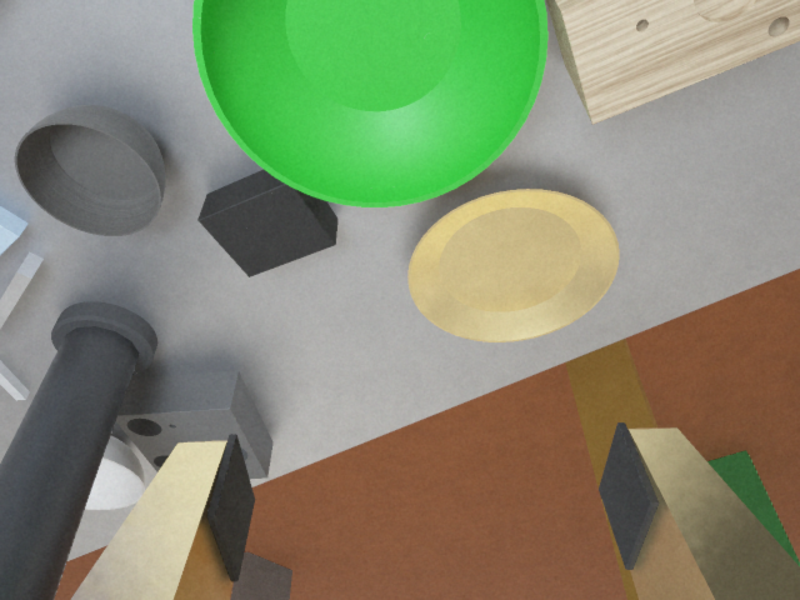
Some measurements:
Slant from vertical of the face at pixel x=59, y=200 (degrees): 8°
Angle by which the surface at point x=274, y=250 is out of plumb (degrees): 90°
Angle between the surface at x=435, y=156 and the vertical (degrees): 36°
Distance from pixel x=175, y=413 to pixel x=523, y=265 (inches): 14 inches
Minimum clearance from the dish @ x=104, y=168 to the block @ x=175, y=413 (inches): 9 inches
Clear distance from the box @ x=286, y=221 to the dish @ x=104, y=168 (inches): 1 inch
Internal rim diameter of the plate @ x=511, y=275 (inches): 7 inches
